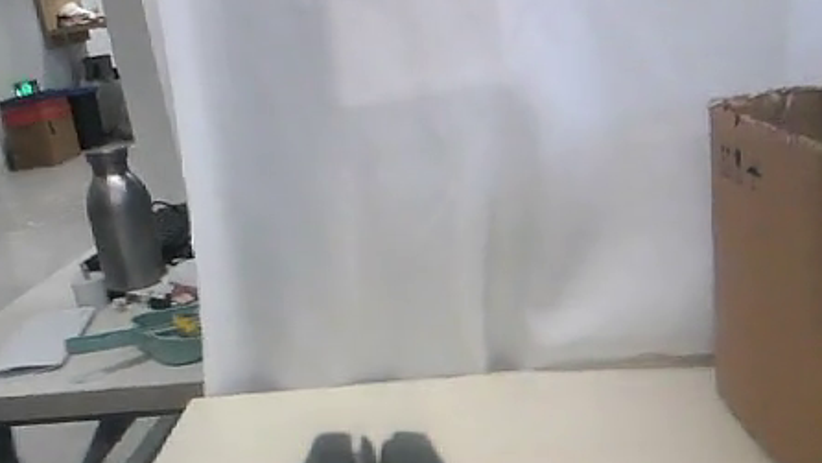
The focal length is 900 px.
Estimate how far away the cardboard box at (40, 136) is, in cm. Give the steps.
Real span ≈ 39.3 cm
Edges: (34, 98), (46, 165)
Apparent span = √((46 − 34)² + (165 − 98)²) = 68 px
Distance = focal length × real span / apparent span = 900 × 39.3 / 68 = 520.1 cm
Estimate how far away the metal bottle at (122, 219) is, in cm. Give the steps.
Real span ≈ 15.5 cm
Edges: (105, 148), (139, 288)
Apparent span = √((139 − 105)² + (288 − 148)²) = 144 px
Distance = focal length × real span / apparent span = 900 × 15.5 / 144 = 96.9 cm
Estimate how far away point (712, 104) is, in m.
0.538
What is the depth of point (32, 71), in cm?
541.1
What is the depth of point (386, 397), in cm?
67.1
